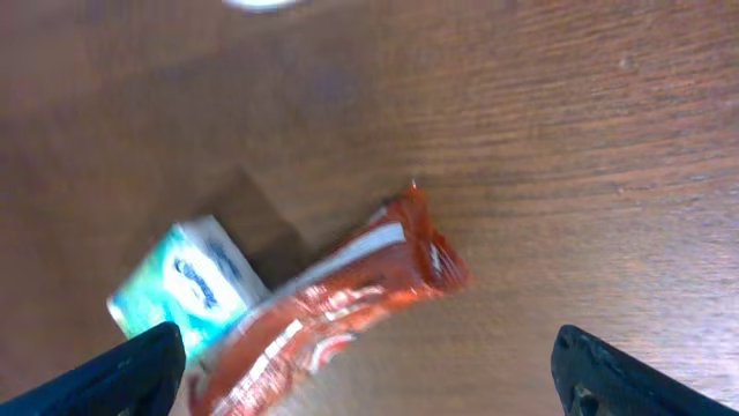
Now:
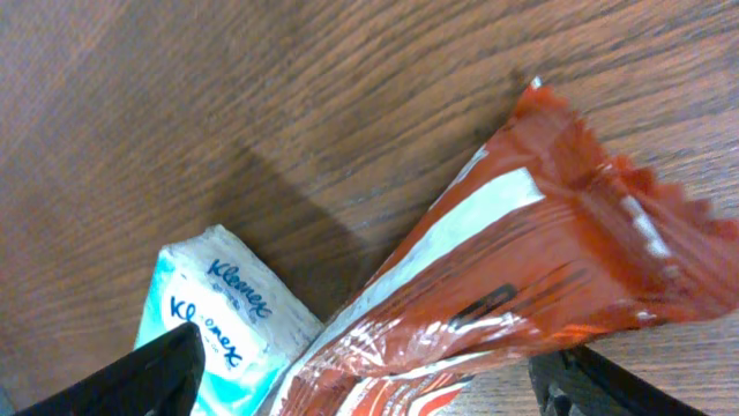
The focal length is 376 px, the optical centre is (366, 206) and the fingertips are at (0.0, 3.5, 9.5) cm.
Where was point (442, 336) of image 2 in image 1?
[348, 295]
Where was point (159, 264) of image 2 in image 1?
[172, 234]
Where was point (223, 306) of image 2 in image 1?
[213, 268]
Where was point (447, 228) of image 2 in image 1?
[360, 245]
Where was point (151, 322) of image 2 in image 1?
[150, 272]
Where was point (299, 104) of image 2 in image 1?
[288, 157]
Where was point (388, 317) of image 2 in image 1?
[322, 284]
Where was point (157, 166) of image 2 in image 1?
[168, 167]
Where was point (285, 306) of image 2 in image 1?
[249, 275]
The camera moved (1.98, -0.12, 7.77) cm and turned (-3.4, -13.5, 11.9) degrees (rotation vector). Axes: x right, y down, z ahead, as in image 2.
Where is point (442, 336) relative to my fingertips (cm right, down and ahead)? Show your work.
In image 1: (348, 295)
Lens distortion: small
Corrected for the turn = (348, 295) rotated by (3.4, 13.5, -11.9) degrees = (453, 266)
Parallax in y = 266 − 336 = -70 px
Pixels from centre = 266 − 206 = 60 px
Depth = (focal length × move down − pixels from centre × move ahead) ÷ parallax = (376 × (-0.12) − 60 × 7.77) ÷ (-70) = (-45.12 − 466.2) ÷ (-70) = -511.32 ÷ (-70) = 7.3 cm
Right of the camera = (x − centre x) × depth ÷ focal length = (442 − 366) × 7.3 ÷ 376 = 1.5 cm
Down from the camera = (y − centre y) × depth ÷ focal length = (336 − 206) × 7.3 ÷ 376 = 2.5 cm
From the fingertips = (right, down, depth) − fingertips = (1.5, 2.5, 7.3) − (0.0, 3.5, 9.5) = (1.5, -1.0, -2.2) cm
Would closing now pinch that exact spot? maybe
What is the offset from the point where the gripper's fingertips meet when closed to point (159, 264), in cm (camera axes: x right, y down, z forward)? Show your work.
In image 1: (172, 234)
Lens distortion: small
Corrected for the turn = (172, 234) rotated by (3.4, 13.5, -11.9) degrees = (280, 238)
Parallax in x = 280 − 159 = 121 px
Pixels from centre = 280 − 366 = -86 px
Depth = (focal length × move right − pixels from centre × move ahead) ÷ parallax = (376 × 1.98 − (-86) × 7.77) ÷ 121 = (744.48 − (-668.22)) ÷ 121 = 1412.7 ÷ 121 = 11.7 cm
Right of the camera = (x − centre x) × depth ÷ focal length = (159 − 366) × 11.7 ÷ 376 = -6.4 cm
Down from the camera = (y − centre y) × depth ÷ focal length = (264 − 206) × 11.7 ÷ 376 = 1.8 cm
From the fingertips = (right, down, depth) − fingertips = (-6.4, 1.8, 11.7) − (0.0, 3.5, 9.5) = (-6.4, -1.7, 2.2) cm
Would closing now pinch that exact spot? no
